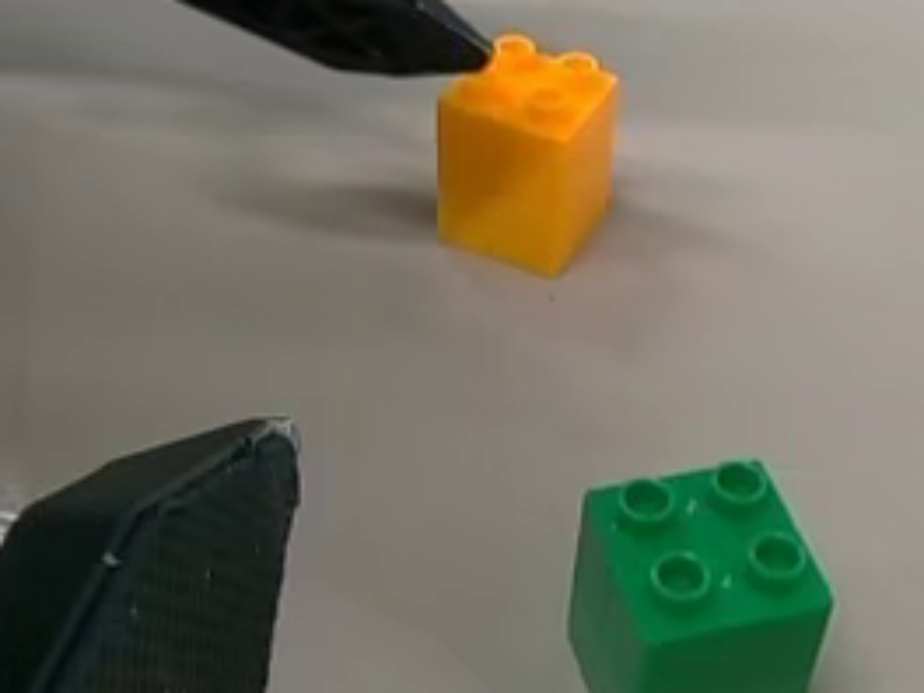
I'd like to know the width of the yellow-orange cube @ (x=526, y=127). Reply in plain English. The yellow-orange cube @ (x=526, y=127) measures 3.7 centimetres across.
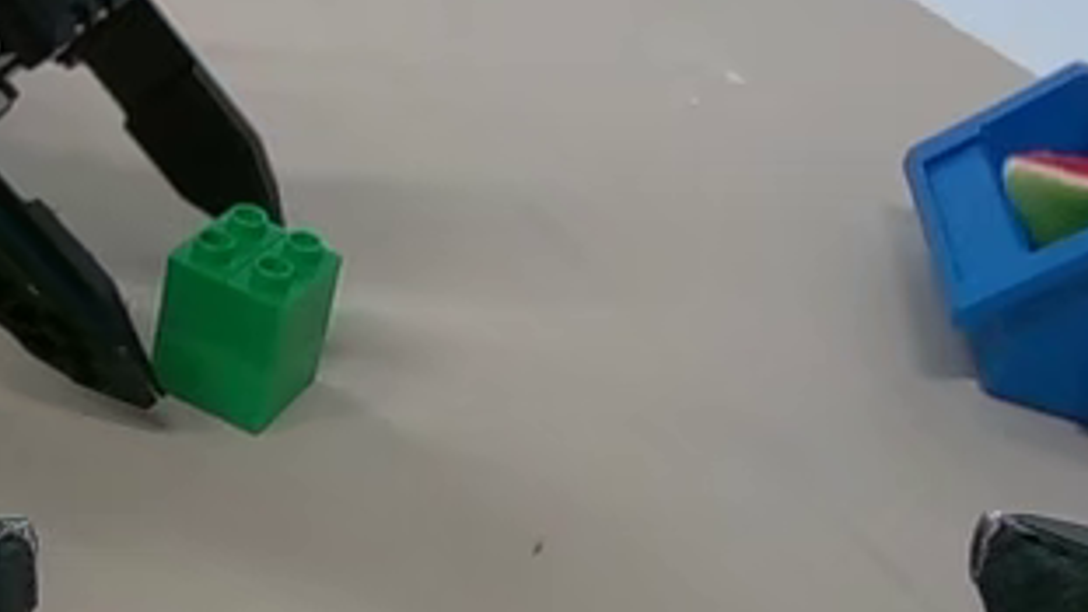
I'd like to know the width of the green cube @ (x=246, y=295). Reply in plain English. The green cube @ (x=246, y=295) measures 3.6 centimetres across.
